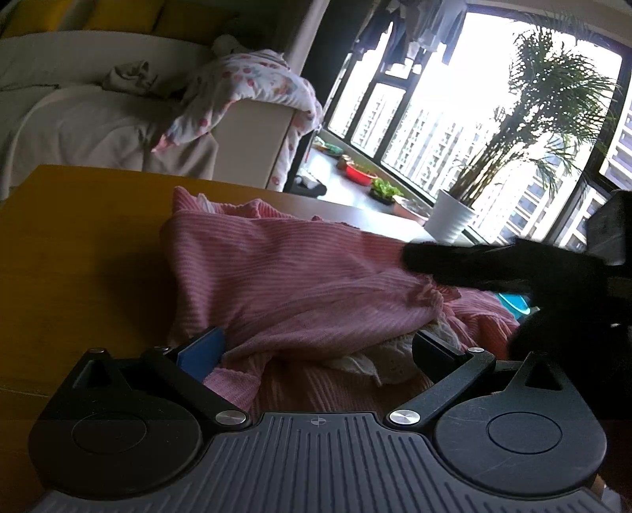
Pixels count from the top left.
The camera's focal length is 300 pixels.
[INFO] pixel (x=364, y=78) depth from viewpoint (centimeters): 321.0
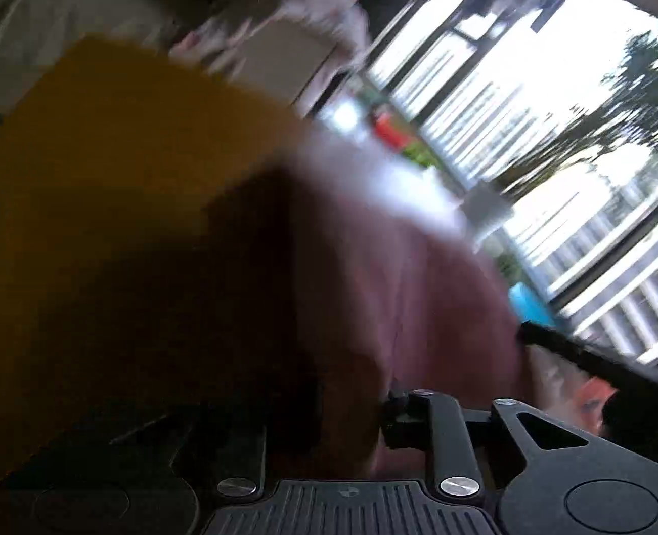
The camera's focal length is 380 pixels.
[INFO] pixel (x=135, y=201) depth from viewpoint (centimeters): 20.9
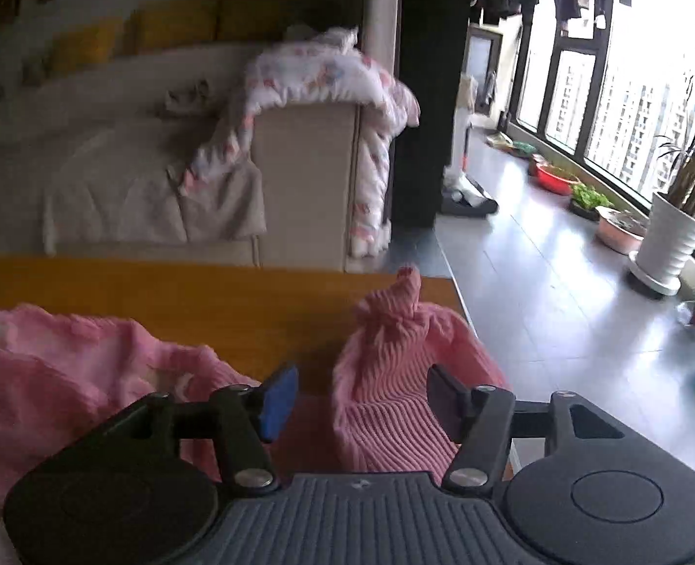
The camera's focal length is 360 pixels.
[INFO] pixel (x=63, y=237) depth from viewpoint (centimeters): 80.7
